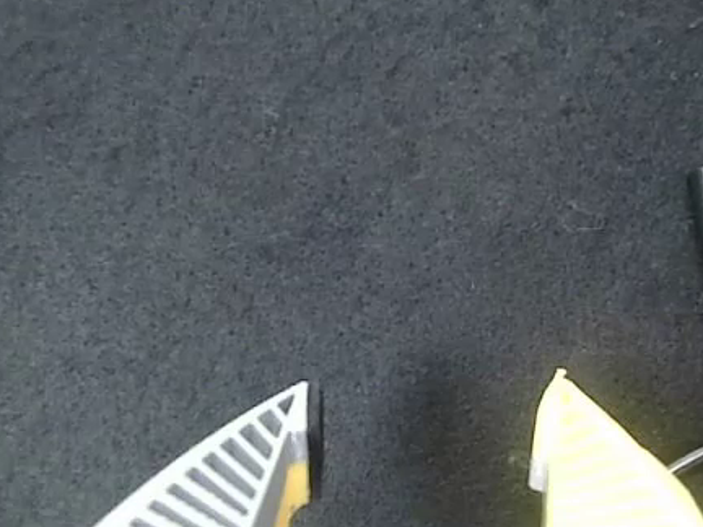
The spot at pixel (15, 274) appears at a camera distance of 163mm.
The depth of the spot at pixel (615, 374) is 149mm.
The spot at pixel (388, 404) is at a depth of 153mm.
